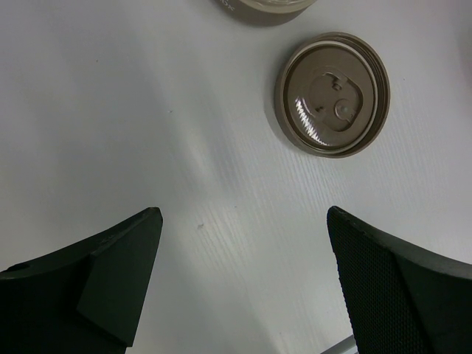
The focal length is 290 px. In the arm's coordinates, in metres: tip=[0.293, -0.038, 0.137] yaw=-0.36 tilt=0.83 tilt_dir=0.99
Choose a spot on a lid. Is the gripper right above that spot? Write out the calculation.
Lid: pixel (333, 88)
Spot straight below the gripper: (213, 189)
Offset right in the picture ≈ 0.118 m
Offset up in the picture ≈ 0.097 m
Picture right, in the arm's axes = (cos(yaw), sin(yaw)) = (cos(-0.36), sin(-0.36)) = (0.936, -0.352)
Picture up, in the arm's axes = (-sin(yaw), cos(yaw)) = (0.352, 0.936)
Move = offset right · picture right + offset up · picture up = 0.118 · (0.936, -0.352) + 0.097 · (0.352, 0.936) = (0.145, 0.049) m
New position = tip + move = (0.293, -0.038) + (0.145, 0.049) = (0.438, 0.011) m
Distance to move = √(0.145² + 0.049²) = 0.153 m
Lined up (within 0.02 m)? 0.153 ≥ 0.02, so no
